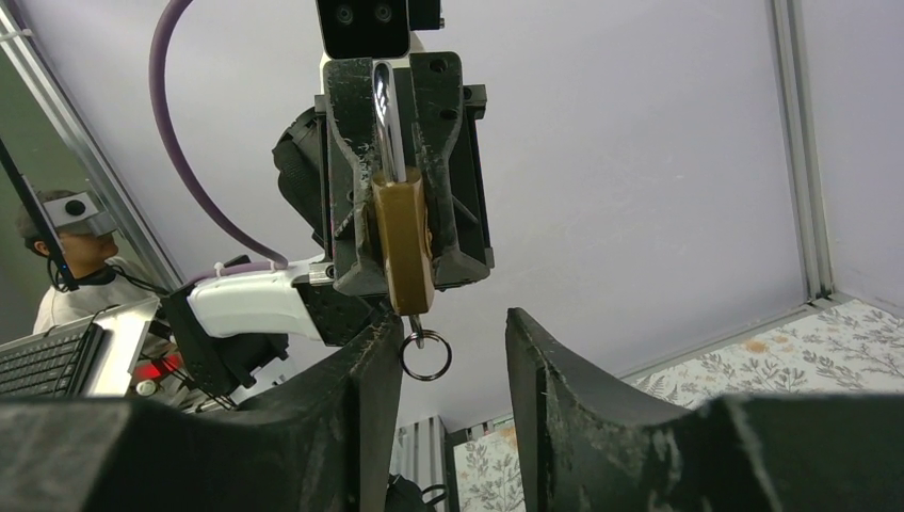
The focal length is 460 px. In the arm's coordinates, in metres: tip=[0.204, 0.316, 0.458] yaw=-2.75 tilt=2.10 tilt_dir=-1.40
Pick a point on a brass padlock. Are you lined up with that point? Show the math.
Brass padlock: pixel (400, 203)
Going straight down, the gripper lands at: (453, 317)
Error right in the picture ≈ 0.004 m
Error up in the picture ≈ -0.032 m (measured in the arm's xy plane; from this camera angle, the point appears above the landing spot)
Picture right, in the arm's axes = (cos(yaw), sin(yaw)) = (cos(-2.75), sin(-2.75)) = (-0.924, -0.382)
Picture up, in the arm's axes = (-sin(yaw), cos(yaw)) = (0.382, -0.924)
Move = error right · picture right + error up · picture up = 0.004 · (-0.924, -0.382) + (-0.032) · (0.382, -0.924) = (-0.016, 0.028) m
Target = tip + move = (0.204, 0.316) + (-0.016, 0.028) = (0.188, 0.344) m
Distance to move = √((-0.016)² + 0.028²) = 0.032 m
Lined up (within 0.02 m)? 0.032 ≥ 0.02, so no
